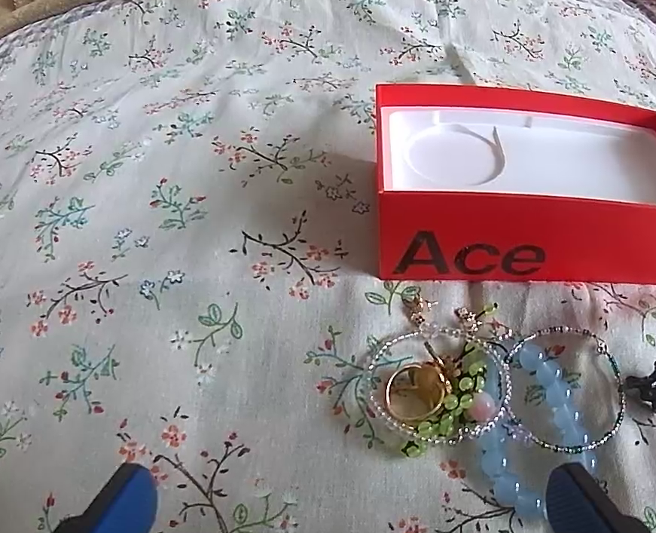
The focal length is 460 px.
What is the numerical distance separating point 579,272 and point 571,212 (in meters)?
0.045

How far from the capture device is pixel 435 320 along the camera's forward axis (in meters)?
0.209

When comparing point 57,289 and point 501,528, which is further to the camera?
point 57,289

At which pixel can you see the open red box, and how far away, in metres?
[532,239], 0.193 metres

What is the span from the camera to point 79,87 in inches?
16.82

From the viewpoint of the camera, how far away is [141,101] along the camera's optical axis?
1.157 feet

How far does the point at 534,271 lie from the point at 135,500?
195mm

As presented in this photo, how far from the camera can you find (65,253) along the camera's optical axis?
0.245 meters

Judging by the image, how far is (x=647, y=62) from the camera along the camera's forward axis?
1.260 ft

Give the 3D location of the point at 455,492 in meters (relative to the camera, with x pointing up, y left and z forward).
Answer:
(-0.085, -0.049, 0.157)

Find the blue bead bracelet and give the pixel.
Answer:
[517, 430]

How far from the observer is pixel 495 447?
167 millimetres

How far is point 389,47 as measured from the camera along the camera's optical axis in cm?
40.1

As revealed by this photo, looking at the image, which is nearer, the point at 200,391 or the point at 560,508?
the point at 560,508

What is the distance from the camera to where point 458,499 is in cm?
15.5

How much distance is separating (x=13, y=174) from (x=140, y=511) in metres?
0.323

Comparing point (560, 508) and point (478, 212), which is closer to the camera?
point (560, 508)

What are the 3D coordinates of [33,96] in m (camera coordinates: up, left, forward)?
(0.215, 0.345, 0.443)

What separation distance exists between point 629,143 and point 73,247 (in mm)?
330
